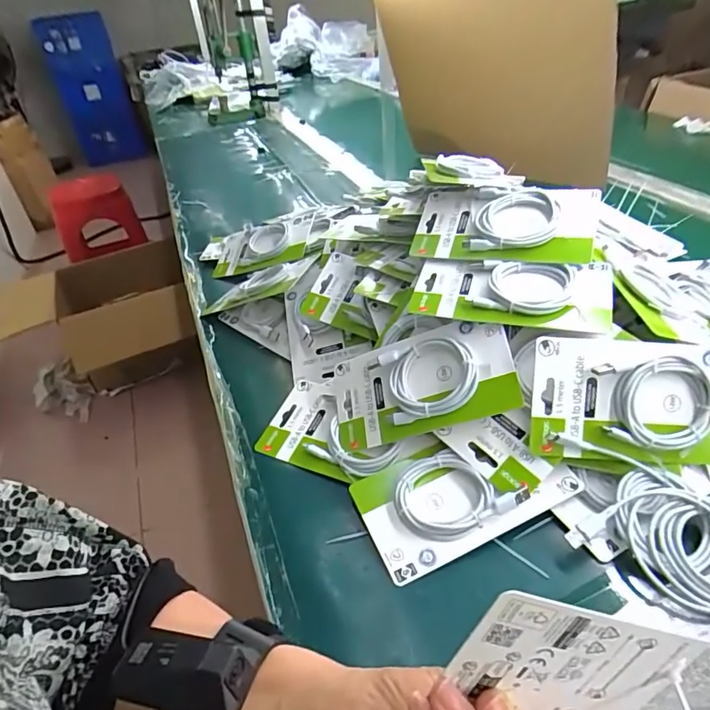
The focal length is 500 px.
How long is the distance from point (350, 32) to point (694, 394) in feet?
7.66

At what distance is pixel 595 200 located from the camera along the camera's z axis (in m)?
0.51

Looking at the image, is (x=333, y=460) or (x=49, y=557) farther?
(x=333, y=460)

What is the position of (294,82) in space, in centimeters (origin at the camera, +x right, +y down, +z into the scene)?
(-27.1, -122.5, 223.0)

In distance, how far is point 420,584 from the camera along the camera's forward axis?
391mm

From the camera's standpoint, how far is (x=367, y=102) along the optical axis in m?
2.10

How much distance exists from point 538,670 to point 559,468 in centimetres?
25.4

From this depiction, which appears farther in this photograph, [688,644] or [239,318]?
[239,318]

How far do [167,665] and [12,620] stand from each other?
0.08 m

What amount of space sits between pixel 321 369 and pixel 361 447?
0.14 meters

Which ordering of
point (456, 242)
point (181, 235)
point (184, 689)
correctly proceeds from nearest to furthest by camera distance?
point (184, 689), point (456, 242), point (181, 235)

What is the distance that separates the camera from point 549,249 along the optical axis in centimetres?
48.9

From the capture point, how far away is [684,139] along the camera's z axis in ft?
3.92

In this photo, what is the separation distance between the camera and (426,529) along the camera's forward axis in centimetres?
40.5

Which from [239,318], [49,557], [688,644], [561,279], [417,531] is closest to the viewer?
[688,644]

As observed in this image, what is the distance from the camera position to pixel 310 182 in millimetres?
1239

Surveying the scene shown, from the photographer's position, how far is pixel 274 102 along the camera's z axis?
1788 millimetres

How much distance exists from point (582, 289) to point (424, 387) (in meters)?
0.17

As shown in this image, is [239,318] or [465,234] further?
[239,318]

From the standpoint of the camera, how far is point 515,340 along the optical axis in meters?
0.46

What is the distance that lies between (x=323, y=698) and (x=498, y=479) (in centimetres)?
23.9

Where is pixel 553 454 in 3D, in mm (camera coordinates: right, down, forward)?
(167, 84, 419)

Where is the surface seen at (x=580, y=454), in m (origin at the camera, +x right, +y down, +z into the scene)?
(0.190, 0.084, 0.418)
